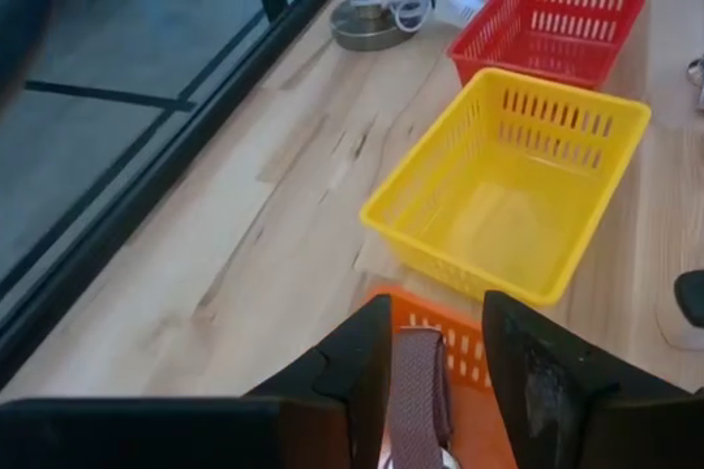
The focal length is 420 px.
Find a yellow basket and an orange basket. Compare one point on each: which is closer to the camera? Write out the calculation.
Yellow basket: at (485, 209), depth ≈ 29.1 cm
Orange basket: at (480, 450), depth ≈ 20.6 cm
Comparison: 20.6 < 29.1
Closer: orange basket
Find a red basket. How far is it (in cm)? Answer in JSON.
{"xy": [552, 39], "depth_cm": 39.4}
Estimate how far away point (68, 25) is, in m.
2.788
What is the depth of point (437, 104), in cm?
36.9
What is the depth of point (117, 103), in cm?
213.2
